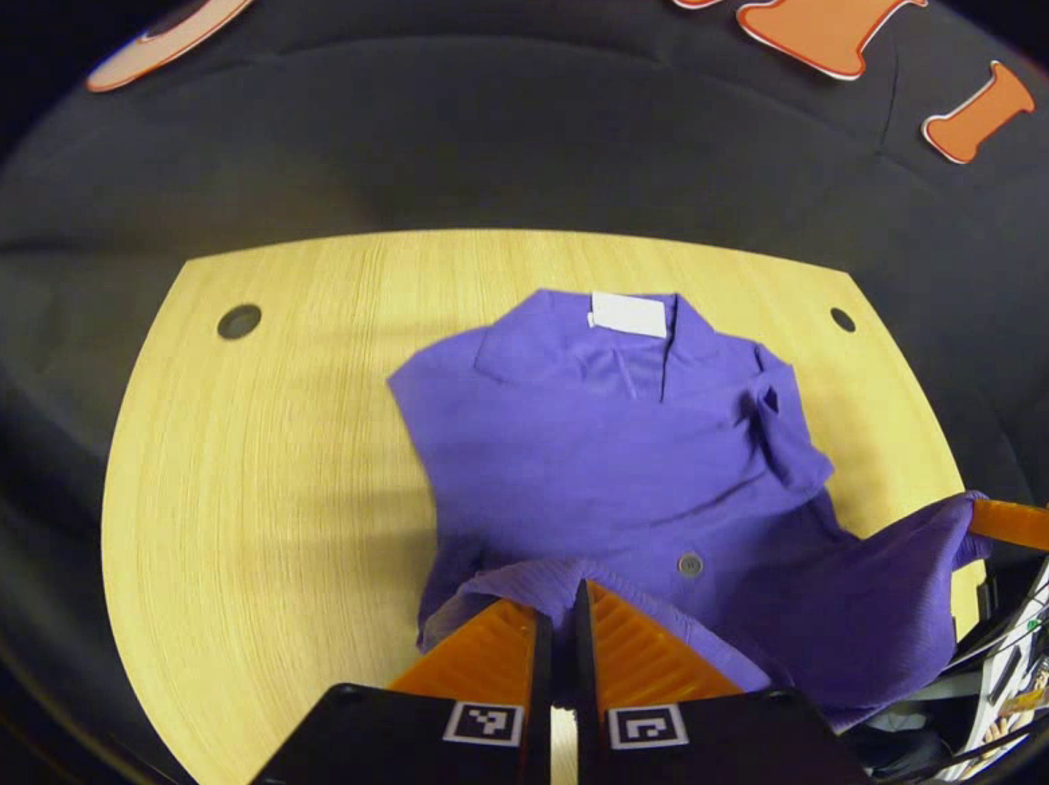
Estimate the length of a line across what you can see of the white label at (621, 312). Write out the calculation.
True size ≈ 8.7 cm
Edges: (591, 308), (666, 320)
Apparent size = √((666 - 591)² + (320 - 308)²) = 76 px
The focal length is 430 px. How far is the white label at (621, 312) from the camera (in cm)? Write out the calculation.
Depth = focal length × true size / apparent size = 430 × 8.7 / 76 = 49.2 cm
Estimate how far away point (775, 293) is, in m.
0.56
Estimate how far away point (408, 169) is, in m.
0.36
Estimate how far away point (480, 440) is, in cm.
35.6
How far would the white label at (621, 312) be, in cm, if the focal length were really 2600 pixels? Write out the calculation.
Depth = focal length × true size / apparent size = 2600 × 8.7 / 76 = 297.6 cm
